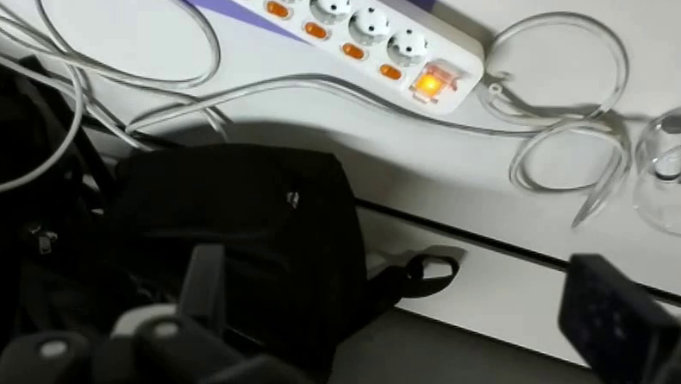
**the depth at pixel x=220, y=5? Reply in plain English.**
Roughly 657 mm.

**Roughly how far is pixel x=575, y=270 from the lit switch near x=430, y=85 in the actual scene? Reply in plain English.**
Around 485 mm.

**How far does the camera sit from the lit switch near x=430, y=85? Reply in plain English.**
632 mm.

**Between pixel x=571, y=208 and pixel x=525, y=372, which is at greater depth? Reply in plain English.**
Pixel x=525, y=372, I'd say.

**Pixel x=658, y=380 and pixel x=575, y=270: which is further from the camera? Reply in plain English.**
My answer is pixel x=575, y=270.

